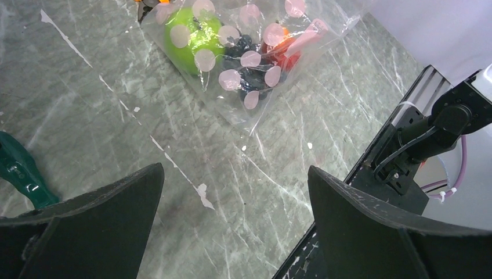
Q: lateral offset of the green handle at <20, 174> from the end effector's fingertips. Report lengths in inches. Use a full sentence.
The side offset from the fingertips to the green handle at <20, 174> works out to 7.7 inches to the left.

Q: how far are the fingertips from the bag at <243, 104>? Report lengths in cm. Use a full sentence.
The bag at <243, 104> is located 16.6 centimetres from the end effector's fingertips.

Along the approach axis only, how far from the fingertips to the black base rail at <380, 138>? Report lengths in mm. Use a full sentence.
Projected onto the approach axis, the distance from the fingertips to the black base rail at <380, 138> comes to 201 millimetres.

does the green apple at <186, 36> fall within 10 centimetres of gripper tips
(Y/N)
N

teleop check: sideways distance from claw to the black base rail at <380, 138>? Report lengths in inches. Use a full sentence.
Centering the tool tip on the black base rail at <380, 138> calls for a sideways translation of 9.5 inches to the right.

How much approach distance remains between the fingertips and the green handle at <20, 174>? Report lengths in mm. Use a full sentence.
Along where the gripper points, the separation between its tips and the green handle at <20, 174> is 35 millimetres.

